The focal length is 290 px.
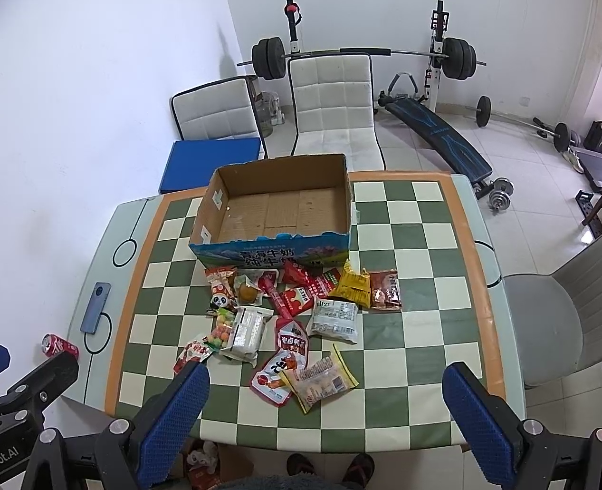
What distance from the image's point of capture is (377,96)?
6.990ft

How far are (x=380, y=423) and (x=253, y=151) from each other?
113.4 centimetres

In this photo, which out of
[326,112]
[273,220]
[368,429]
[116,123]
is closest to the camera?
[368,429]

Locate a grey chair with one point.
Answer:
(592, 306)

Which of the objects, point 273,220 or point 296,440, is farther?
point 273,220

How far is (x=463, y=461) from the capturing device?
809 mm

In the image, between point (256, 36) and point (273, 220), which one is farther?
point (256, 36)

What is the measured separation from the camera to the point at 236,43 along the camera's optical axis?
1.843 meters

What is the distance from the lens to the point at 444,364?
17.92 inches

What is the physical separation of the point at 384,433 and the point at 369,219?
46.0 cm

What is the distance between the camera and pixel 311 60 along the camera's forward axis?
115.2 centimetres

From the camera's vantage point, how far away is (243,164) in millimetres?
665

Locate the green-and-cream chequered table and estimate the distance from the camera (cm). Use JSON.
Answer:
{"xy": [421, 357], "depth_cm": 47.1}

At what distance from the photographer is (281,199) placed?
0.724 meters

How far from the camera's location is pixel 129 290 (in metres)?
0.660

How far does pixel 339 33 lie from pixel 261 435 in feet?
7.656

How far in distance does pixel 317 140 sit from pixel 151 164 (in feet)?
2.546

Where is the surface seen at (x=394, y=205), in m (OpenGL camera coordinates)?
(0.224, 0.100, -0.682)

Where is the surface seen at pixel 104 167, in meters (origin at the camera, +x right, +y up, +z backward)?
(-0.652, 0.277, -0.792)
